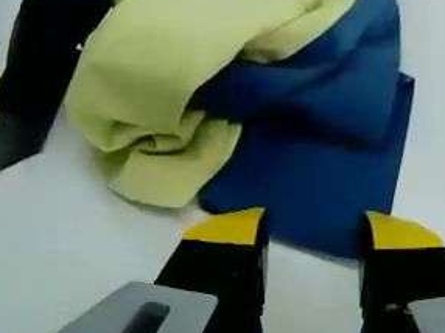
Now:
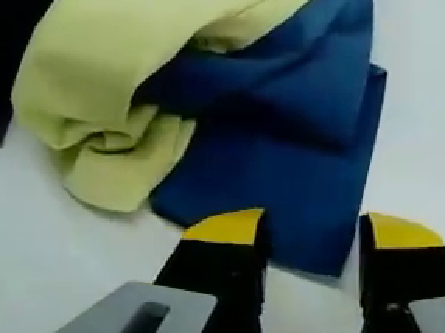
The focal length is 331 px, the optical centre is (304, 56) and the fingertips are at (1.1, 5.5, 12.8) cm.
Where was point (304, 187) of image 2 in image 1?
[343, 184]
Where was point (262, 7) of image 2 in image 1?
[299, 22]
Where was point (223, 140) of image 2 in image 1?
[266, 143]
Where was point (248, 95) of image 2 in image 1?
[287, 101]
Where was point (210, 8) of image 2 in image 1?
[253, 23]
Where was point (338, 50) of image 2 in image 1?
[369, 61]
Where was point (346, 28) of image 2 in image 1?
[375, 41]
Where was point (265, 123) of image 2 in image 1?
[303, 127]
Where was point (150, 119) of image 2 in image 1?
[197, 123]
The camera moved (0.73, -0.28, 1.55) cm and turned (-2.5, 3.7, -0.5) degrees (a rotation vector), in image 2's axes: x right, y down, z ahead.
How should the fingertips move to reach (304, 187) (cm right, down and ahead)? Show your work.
Same point in image 1: (343, 184)
Lens distortion: small
Without the rotation = (343, 184) rotated by (2.5, -3.7, 0.5) degrees = (320, 167)
Shift in y = 167 - 187 = -20 px
Pixels from centre = 167 - 56 = 111 px
Depth = (focal length * move down - pixels from centre * move ahead) / shift = (331 * (-0.28) - 111 * 1.55) / (-20) = (-92.68 - 172.05) / (-20) = -264.73 / (-20) = 13.2 cm
Right of the camera: about 0.0 cm
Down from the camera: about 5.6 cm
From the fingertips = (right, down, depth) - fingertips = (0.0, 5.6, 13.2) - (1.1, 5.5, 12.8) = (-1.1, 0.1, 0.4) cm
Between the fingers? yes
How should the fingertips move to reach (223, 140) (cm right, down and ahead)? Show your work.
Same point in image 1: (266, 143)
Lens distortion: too large to triangulate
Depth by eye: about 13.9 cm
Right of the camera: about -3.6 cm
Down from the camera: about 3.7 cm
From the fingertips = (right, down, depth) - fingertips = (-3.6, 3.7, 13.9) - (1.1, 5.5, 12.8) = (-4.7, -1.8, 1.1) cm
Between the fingers? no
